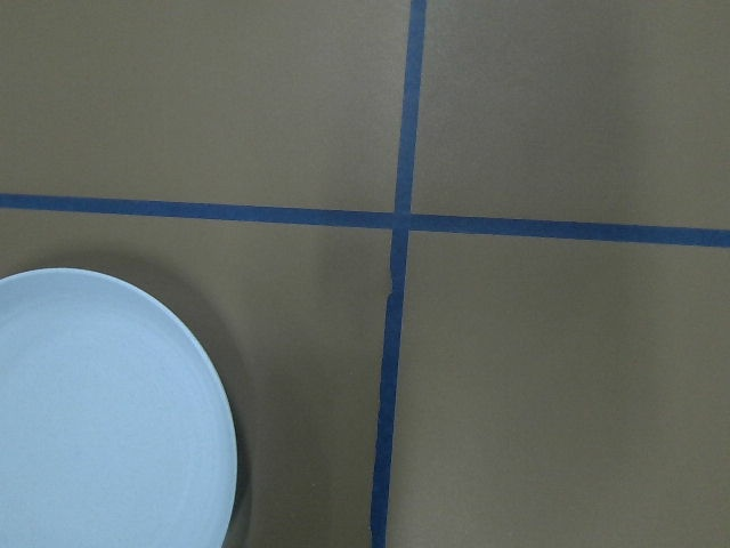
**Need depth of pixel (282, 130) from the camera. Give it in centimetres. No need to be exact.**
The depth is 34 cm.

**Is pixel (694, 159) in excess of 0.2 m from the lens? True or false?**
true

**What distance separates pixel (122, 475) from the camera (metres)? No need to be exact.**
0.33 m from the camera.

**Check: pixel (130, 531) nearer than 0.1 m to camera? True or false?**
false

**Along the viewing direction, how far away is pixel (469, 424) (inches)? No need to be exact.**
12 in from the camera.

